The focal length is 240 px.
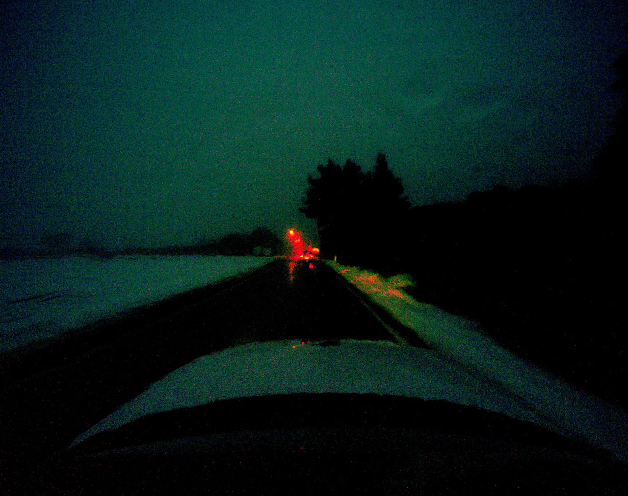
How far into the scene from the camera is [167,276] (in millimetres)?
13320

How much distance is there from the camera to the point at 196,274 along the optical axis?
51.1 ft

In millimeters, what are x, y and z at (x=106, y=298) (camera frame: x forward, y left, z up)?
(8385, 7023, -1710)

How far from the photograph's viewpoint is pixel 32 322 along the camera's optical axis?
19.5 ft

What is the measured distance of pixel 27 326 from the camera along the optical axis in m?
5.63

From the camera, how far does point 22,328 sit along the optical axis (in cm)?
551

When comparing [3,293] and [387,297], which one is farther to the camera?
[3,293]

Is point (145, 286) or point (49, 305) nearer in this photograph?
point (49, 305)

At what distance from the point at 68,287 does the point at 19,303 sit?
253 centimetres

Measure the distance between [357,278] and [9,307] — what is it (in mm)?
11908

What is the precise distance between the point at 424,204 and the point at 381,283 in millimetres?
3531

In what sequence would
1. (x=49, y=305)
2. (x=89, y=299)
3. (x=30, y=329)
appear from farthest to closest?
(x=89, y=299)
(x=49, y=305)
(x=30, y=329)

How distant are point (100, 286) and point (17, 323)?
4346 millimetres

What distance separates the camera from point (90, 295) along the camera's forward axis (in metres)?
8.50

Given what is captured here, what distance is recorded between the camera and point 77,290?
906 centimetres

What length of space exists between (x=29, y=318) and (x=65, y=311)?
71 centimetres

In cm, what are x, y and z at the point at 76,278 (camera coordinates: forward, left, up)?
(1265, 1212, -156)

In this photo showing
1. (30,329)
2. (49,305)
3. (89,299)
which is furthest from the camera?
(89,299)

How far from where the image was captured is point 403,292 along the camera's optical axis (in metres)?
8.06

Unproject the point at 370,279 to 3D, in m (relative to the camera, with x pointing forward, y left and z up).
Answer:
(11.41, -2.80, -1.46)

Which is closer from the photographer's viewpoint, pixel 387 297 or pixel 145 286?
pixel 387 297

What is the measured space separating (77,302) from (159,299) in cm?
287

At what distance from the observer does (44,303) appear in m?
7.44
